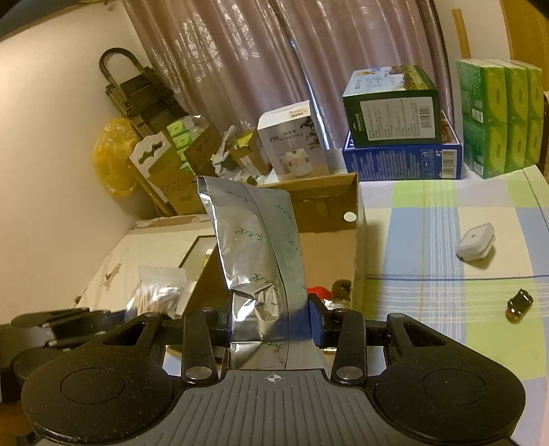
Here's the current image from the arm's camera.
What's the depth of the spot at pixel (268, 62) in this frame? About 130.7 cm from the camera.
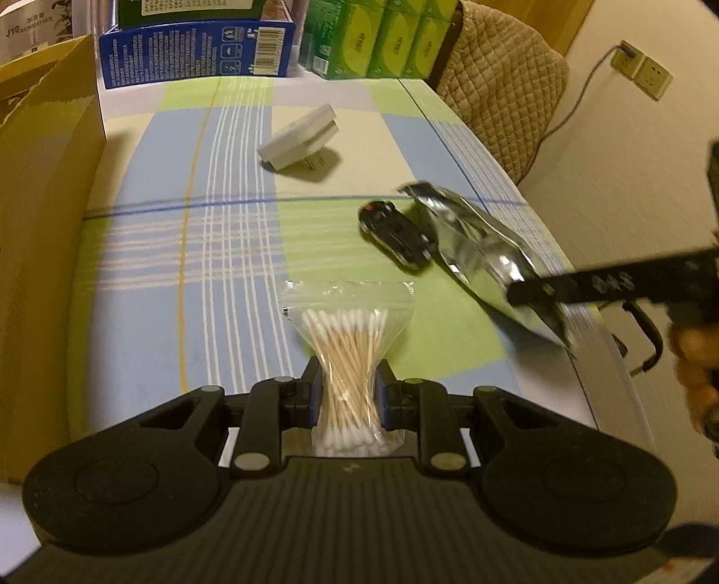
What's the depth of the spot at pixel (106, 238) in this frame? About 21.0 cm from the camera.
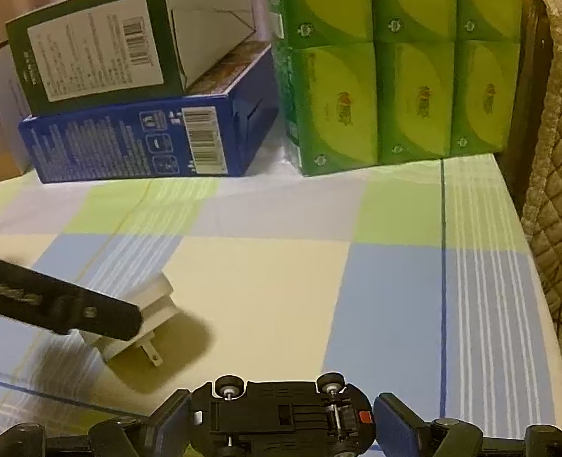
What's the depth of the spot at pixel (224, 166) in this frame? About 44.4 cm from the camera.
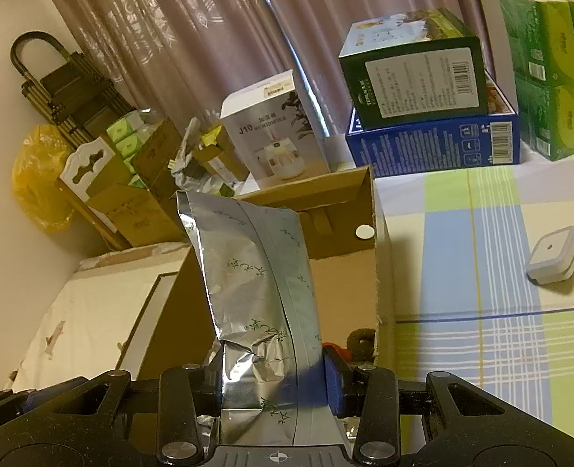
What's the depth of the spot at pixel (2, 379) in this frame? About 102.4 cm from the camera.
